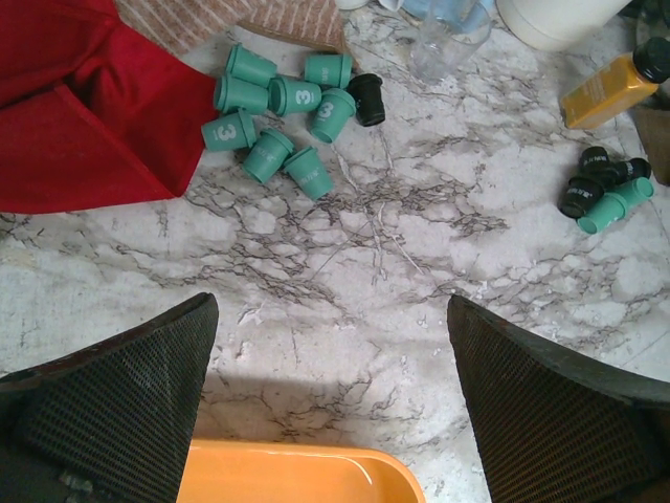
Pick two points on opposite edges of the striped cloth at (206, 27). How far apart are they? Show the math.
Physical size ≈ 19.3 cm
Opposite edges: (133, 27), (341, 27)
Size in the image = 341 − 133 = 208 px
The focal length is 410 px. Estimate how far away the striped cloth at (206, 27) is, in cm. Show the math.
Distance = focal length × physical size / size in the image = 410 × 19.3 / 208 = 38.0 cm
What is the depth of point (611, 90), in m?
0.42
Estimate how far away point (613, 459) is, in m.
0.06
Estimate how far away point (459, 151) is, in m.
0.43
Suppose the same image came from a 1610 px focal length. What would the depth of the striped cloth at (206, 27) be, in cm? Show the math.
Distance = focal length × physical size / size in the image = 1610 × 19.3 / 208 = 149.4 cm
